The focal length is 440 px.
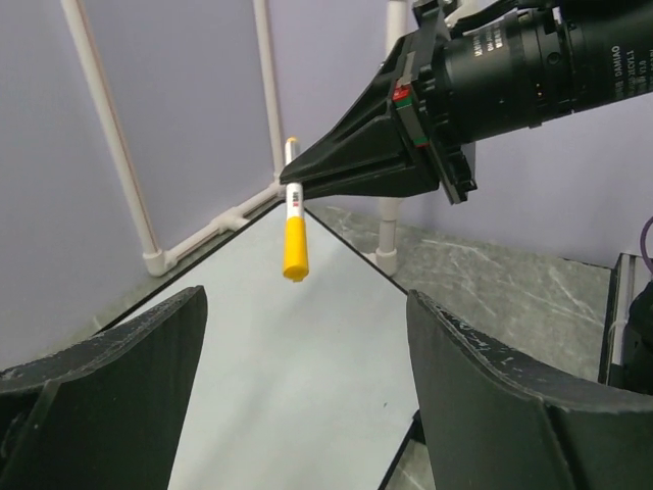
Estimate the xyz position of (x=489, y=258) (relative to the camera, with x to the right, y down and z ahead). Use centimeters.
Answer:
(28.3, 2.4, 76.5)

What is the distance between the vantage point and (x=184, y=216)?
83.2cm

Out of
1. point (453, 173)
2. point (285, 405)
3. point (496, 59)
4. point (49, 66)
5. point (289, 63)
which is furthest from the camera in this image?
point (289, 63)

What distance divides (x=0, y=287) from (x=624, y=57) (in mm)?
701

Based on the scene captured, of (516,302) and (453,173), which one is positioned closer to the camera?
(453,173)

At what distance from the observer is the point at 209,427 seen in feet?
1.278

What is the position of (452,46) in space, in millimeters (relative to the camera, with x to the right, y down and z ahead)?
(66, -104, 231)

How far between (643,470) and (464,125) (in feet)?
0.694

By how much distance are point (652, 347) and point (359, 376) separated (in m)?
0.319

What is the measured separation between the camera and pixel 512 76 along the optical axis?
0.212 meters

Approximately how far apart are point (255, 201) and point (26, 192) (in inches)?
18.28

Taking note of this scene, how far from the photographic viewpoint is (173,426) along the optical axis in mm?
117

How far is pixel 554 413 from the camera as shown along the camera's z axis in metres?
0.054

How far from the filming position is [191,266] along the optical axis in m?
0.481

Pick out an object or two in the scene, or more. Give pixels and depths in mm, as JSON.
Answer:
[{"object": "board", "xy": [300, 368], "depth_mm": 458}]

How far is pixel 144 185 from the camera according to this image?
0.736 meters

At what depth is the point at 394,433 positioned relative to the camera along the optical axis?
455mm

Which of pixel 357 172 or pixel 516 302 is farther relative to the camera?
pixel 516 302
